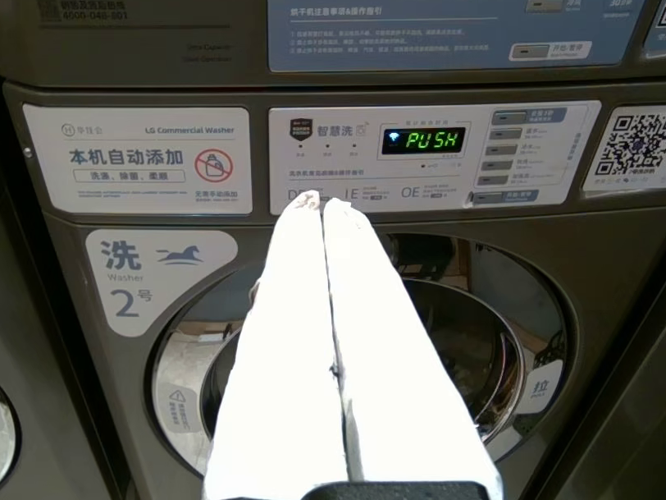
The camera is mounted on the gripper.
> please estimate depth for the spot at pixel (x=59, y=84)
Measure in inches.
It's about 15.8 inches away.
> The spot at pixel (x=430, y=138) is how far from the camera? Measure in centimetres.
47.0 centimetres or so.
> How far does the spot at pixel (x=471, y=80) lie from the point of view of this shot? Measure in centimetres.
That's 44.1 centimetres.
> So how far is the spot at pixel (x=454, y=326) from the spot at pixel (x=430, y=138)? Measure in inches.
The distance is about 10.5 inches.
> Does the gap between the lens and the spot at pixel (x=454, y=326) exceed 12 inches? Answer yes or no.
Yes
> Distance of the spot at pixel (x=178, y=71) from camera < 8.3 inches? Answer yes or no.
No
